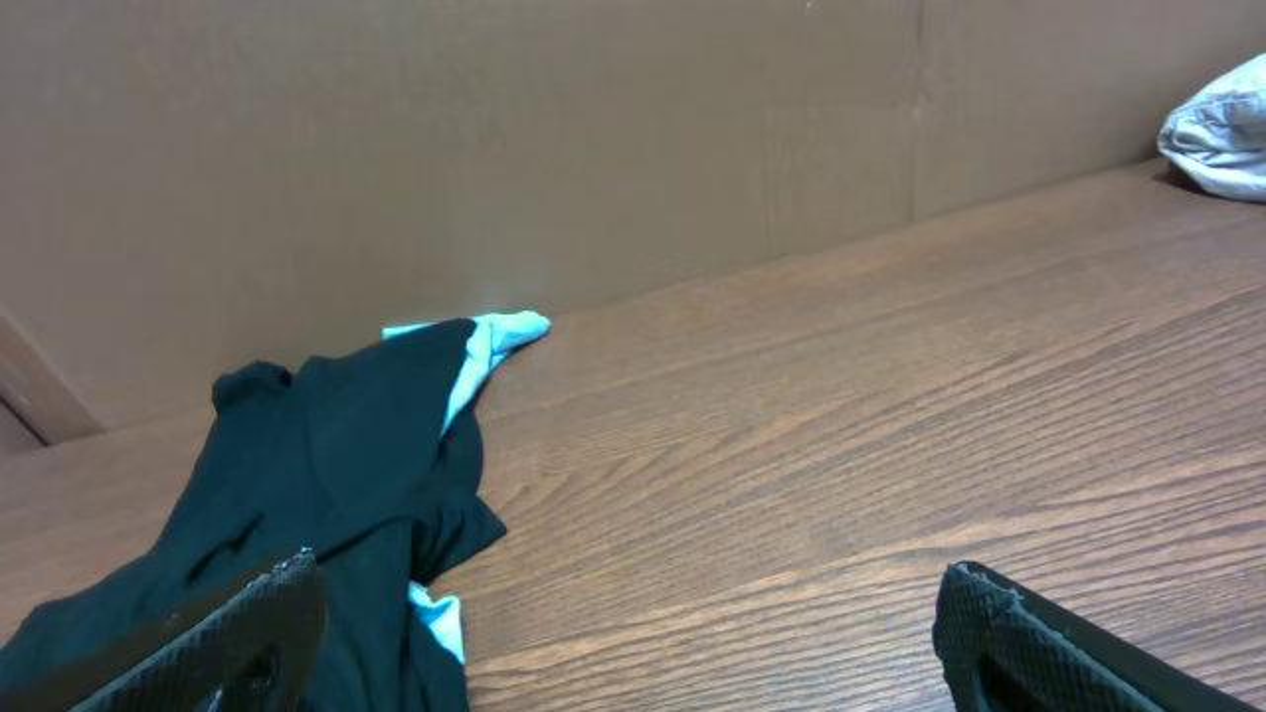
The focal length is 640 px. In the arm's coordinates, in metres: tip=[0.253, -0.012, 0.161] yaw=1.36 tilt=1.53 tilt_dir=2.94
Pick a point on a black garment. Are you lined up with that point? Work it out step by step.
Black garment: at (331, 475)
Where the gripper would land, going straight down: below the picture
Error right in the picture ≈ -0.228 m
Error up in the picture ≈ 0.258 m
Picture right, in the arm's axes = (cos(yaw), sin(yaw)) = (cos(1.36), sin(1.36)) = (0.209, 0.978)
Picture up, in the arm's axes = (-sin(yaw), cos(yaw)) = (-0.978, 0.209)
Move = error right * picture right + error up * picture up = -0.228 * (0.209, 0.978) + 0.258 * (-0.978, 0.209) = (-0.300, -0.169) m
Target = tip + move = (0.253, -0.012) + (-0.300, -0.169) = (-0.047, -0.181) m
Length of the move = sqrt((-0.300)^2 + (-0.169)^2) = 0.344 m
Lined up (within 0.02 m)? 0.344 >= 0.02, so no
